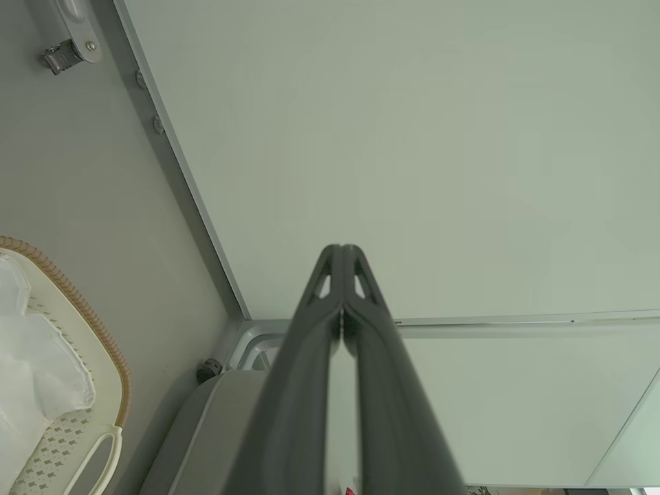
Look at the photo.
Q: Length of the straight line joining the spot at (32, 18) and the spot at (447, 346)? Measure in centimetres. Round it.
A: 109
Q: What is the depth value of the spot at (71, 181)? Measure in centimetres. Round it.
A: 52
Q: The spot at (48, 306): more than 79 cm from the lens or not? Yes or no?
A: no
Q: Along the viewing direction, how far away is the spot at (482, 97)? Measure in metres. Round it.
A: 0.55
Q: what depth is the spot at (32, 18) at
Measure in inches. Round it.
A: 18
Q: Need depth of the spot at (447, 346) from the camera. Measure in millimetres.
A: 944
